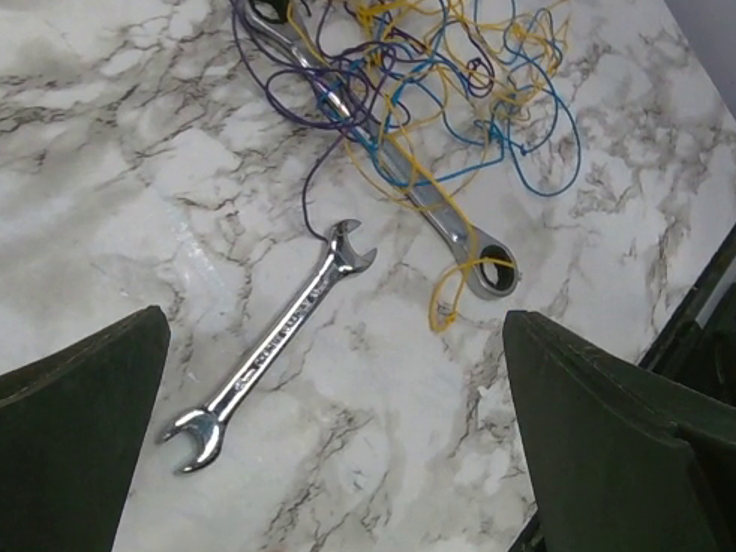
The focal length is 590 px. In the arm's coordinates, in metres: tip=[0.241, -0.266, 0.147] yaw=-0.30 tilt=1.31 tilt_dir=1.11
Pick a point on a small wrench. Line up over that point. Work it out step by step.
Small wrench: pixel (204, 422)
Going straight down, the gripper lands at: (196, 395)
Gap right in the picture ~ 0.004 m
Gap up in the picture ~ -0.011 m
Picture right, in the arm's axes = (cos(yaw), sin(yaw)) = (cos(-0.30), sin(-0.30)) = (0.955, -0.296)
Picture up, in the arm's axes = (-sin(yaw), cos(yaw)) = (0.296, 0.955)
Move = gap right * picture right + gap up * picture up = 0.004 * (0.955, -0.296) + (-0.011) * (0.296, 0.955) = (0.001, -0.012) m
Target = tip + move = (0.241, -0.266) + (0.001, -0.012) = (0.242, -0.278) m
Length of the move = sqrt(0.001**2 + (-0.012)**2) = 0.012 m
Lined up before moving (within 0.02 m)? 0.012 < 0.02, so yes
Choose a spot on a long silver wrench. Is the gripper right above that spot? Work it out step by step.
Long silver wrench: pixel (267, 14)
Going straight down, the gripper lands at: (196, 395)
Gap right in the picture ~ 0.014 m
Gap up in the picture ~ 0.211 m
Picture right, in the arm's axes = (cos(yaw), sin(yaw)) = (cos(-0.30), sin(-0.30)) = (0.955, -0.296)
Picture up, in the arm's axes = (-sin(yaw), cos(yaw)) = (0.296, 0.955)
Move = gap right * picture right + gap up * picture up = 0.014 * (0.955, -0.296) + 0.211 * (0.296, 0.955) = (0.076, 0.197) m
Target = tip + move = (0.241, -0.266) + (0.076, 0.197) = (0.317, -0.069) m
Length of the move = sqrt(0.076**2 + 0.197**2) = 0.211 m
Lined up (within 0.02 m)? 0.211 >= 0.02, so no
